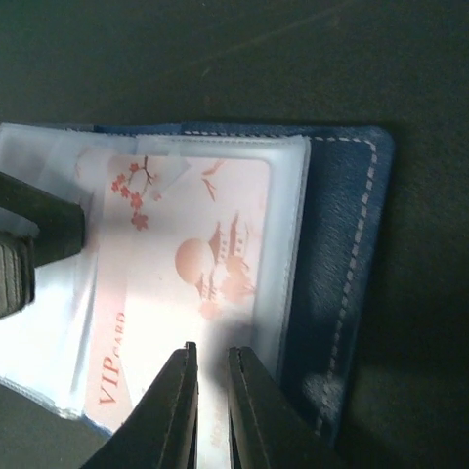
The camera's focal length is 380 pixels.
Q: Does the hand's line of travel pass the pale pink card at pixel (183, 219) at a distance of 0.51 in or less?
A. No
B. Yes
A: A. No
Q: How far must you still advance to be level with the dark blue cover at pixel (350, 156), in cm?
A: 2.2 cm
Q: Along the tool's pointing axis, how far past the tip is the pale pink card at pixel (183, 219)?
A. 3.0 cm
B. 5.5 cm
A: A. 3.0 cm
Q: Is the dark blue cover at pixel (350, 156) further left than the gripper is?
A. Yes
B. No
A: B. No
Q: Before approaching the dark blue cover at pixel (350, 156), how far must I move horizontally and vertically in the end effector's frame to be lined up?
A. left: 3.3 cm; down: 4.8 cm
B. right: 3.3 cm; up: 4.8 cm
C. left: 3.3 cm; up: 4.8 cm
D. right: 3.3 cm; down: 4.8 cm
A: B. right: 3.3 cm; up: 4.8 cm
